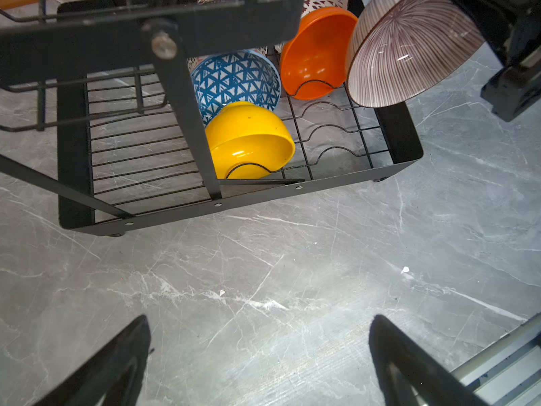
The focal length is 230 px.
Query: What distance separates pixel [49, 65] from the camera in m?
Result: About 0.073 m.
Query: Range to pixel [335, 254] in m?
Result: 0.309 m from the camera.
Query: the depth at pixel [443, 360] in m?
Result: Approximately 0.291 m.
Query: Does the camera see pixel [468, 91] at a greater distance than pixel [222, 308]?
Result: yep
